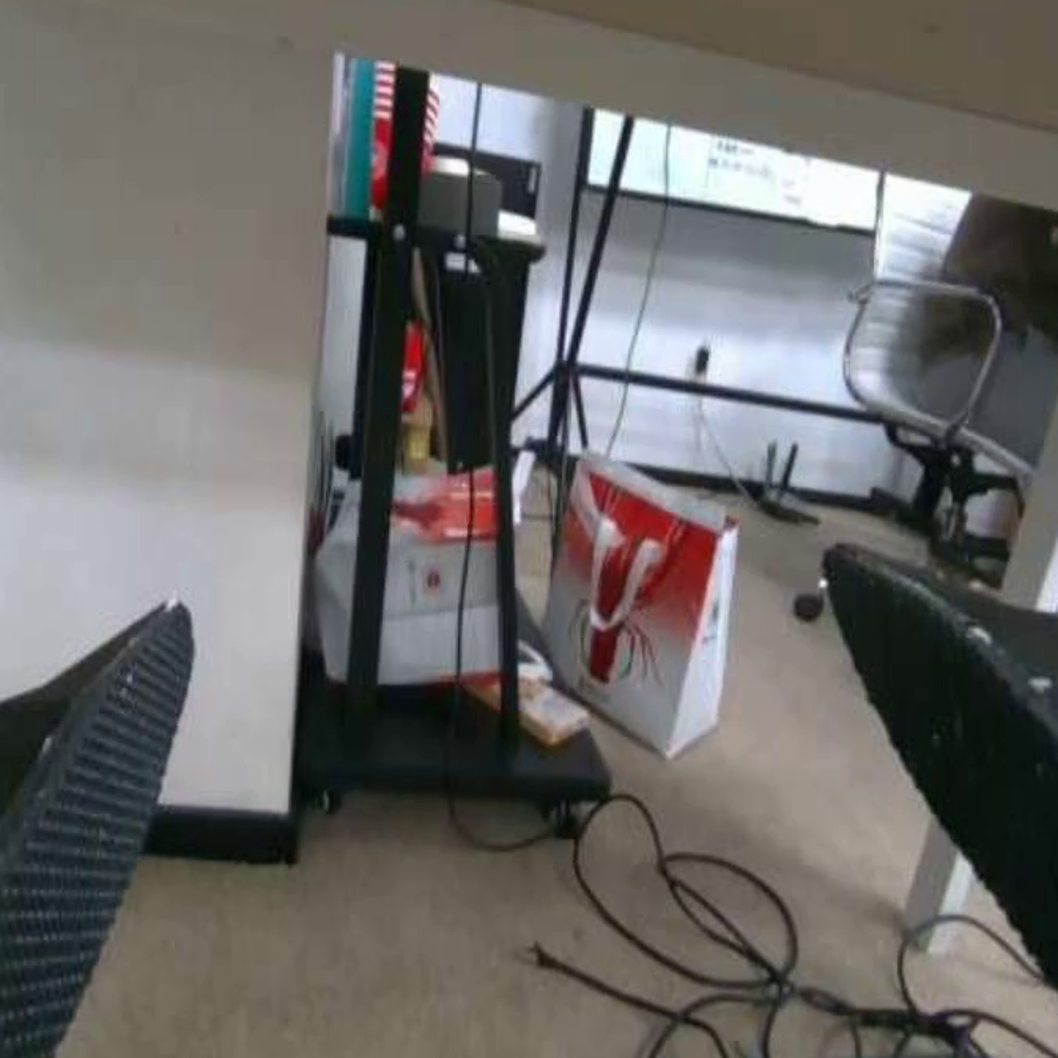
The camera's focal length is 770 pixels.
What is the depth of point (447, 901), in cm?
88.7
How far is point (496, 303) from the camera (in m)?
0.909
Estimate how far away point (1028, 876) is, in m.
0.079
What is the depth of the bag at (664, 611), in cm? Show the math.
Real size ≈ 29.6 cm
Edges: (550, 594), (727, 621)
Apparent size = √((727 − 550)² + (621 − 594)²) = 179 px
Depth = focal length × real size / apparent size = 770 × 29.6 / 179 = 127.3 cm
